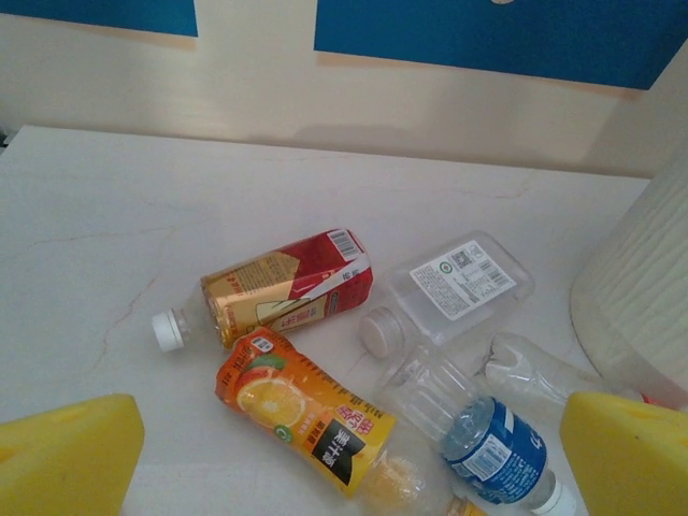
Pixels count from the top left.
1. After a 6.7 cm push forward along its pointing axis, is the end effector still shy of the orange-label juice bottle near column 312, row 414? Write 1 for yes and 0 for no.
1
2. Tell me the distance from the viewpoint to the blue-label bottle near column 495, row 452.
Around 28.0 cm.
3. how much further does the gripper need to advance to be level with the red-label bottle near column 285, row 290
Around 22.4 cm.
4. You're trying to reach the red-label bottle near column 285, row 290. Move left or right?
Left.
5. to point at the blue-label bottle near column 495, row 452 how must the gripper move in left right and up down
Right 9.8 cm / down 16.6 cm.
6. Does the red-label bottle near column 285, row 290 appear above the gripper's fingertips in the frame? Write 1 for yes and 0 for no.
1.
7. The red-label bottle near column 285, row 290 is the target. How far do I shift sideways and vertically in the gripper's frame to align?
Left 5.1 cm / down 9.9 cm.
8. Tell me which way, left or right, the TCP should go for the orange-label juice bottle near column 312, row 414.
Left.
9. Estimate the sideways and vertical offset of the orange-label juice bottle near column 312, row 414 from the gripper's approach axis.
Left 2.4 cm / down 14.4 cm.
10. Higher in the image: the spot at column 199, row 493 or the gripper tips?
The gripper tips.
